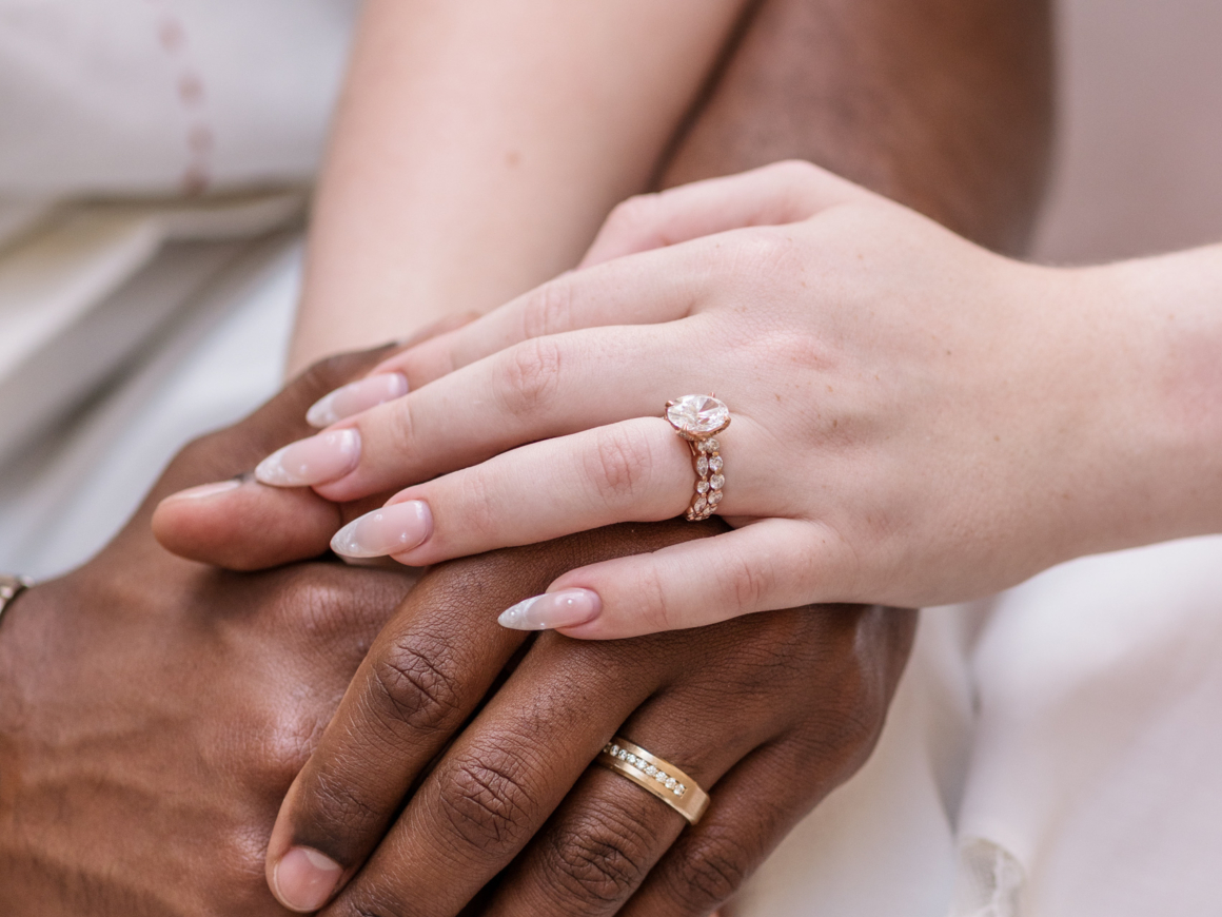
The real-world length of the diamond set in gold band at x=702, y=448 comes to approximately 2.2 centimeters.
